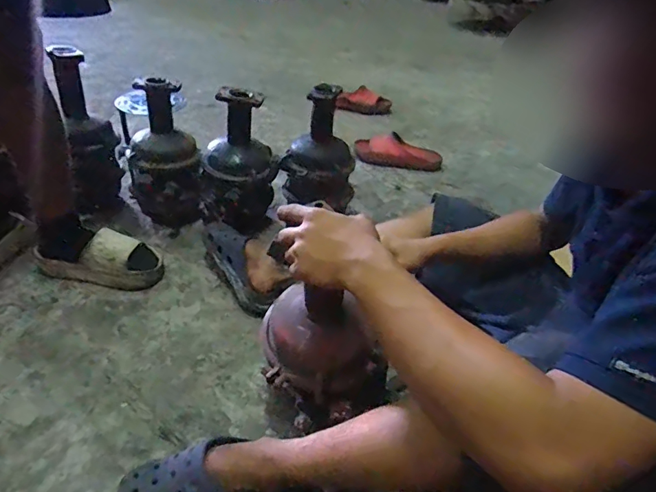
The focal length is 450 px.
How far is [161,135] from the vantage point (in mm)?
1030

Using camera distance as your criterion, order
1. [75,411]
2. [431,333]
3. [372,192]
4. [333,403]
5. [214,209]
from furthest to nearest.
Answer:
[372,192] > [214,209] > [75,411] > [333,403] > [431,333]

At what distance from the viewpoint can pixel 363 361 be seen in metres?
0.613

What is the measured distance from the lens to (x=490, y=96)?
6.123 ft

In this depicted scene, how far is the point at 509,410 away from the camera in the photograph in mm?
333

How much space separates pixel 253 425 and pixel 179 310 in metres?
0.297

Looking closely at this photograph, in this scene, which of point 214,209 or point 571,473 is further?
point 214,209

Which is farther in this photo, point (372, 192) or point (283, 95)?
point (283, 95)

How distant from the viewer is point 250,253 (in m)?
0.912

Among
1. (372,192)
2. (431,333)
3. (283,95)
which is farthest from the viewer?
(283,95)

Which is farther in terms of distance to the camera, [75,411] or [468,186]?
[468,186]

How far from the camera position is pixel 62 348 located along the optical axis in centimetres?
82.7

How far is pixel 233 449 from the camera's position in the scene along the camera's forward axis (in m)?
0.586

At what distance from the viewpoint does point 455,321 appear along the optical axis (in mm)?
372

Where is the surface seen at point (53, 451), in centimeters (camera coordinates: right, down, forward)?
(-40.9, 30.6, 67.4)

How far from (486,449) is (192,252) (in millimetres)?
868

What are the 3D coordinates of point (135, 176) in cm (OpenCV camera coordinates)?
(-44.6, -16.1, 104.8)

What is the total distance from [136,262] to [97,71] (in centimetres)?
149.3

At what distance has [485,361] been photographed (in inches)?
13.70

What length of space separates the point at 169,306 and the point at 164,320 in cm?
3.7

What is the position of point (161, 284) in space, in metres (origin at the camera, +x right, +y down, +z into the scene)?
(-0.352, 0.081, 0.960)

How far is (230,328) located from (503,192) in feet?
2.886

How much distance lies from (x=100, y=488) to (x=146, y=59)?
6.418 feet
